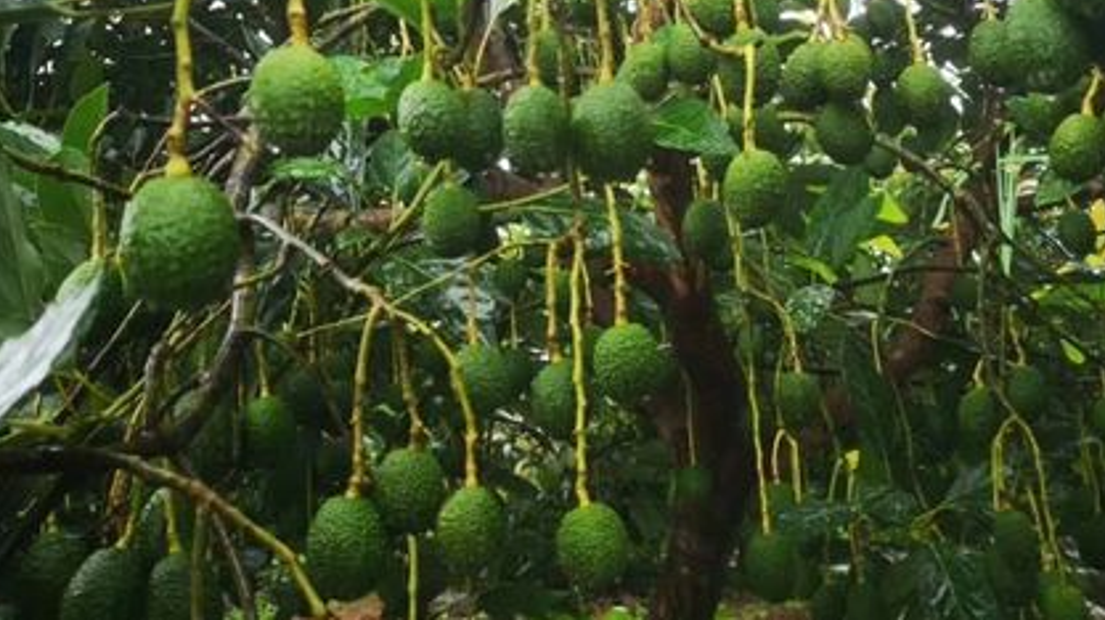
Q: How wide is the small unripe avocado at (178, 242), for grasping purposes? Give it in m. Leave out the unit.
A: 0.06
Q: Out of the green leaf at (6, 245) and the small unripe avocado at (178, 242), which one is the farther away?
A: green leaf
